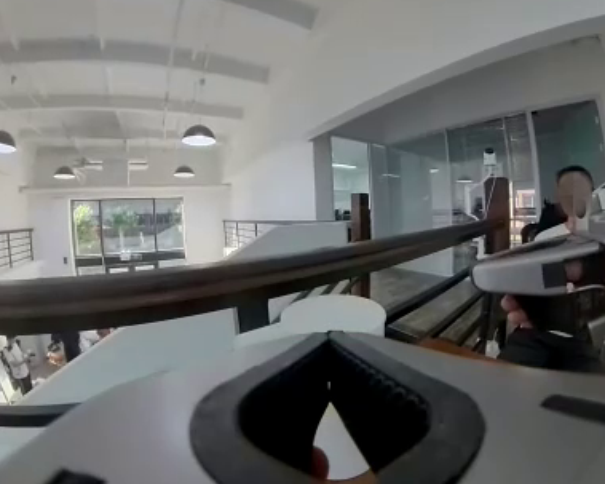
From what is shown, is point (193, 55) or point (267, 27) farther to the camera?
point (193, 55)

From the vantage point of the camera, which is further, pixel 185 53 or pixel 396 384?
pixel 185 53

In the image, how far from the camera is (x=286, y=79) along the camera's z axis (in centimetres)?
332.2

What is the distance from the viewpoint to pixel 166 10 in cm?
204.9

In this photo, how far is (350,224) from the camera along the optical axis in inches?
103.59

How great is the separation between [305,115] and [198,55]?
2.165 meters

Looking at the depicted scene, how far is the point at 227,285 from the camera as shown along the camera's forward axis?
412 mm

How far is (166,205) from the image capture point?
18.151ft

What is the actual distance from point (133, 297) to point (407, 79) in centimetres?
223.3

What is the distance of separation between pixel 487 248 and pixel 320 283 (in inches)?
48.51

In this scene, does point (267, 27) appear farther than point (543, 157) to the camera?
Yes

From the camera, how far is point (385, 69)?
1.779m

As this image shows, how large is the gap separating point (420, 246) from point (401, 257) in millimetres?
103

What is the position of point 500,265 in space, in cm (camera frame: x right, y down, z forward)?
(15.0, 2.3, 15.1)

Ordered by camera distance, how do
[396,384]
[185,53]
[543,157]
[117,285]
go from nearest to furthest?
[396,384], [117,285], [543,157], [185,53]

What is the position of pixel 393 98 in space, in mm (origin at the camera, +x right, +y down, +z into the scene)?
(867, -1371, 1951)

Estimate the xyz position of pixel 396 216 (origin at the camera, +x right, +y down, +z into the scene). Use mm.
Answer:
(1800, -466, 4366)

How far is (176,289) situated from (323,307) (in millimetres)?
233

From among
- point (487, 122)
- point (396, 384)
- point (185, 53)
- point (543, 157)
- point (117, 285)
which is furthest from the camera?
point (185, 53)

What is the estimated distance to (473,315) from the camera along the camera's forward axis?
1.526m

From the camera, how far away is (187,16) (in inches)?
86.52

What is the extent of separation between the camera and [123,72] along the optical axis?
300.2 centimetres

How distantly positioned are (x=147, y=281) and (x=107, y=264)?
638.2cm
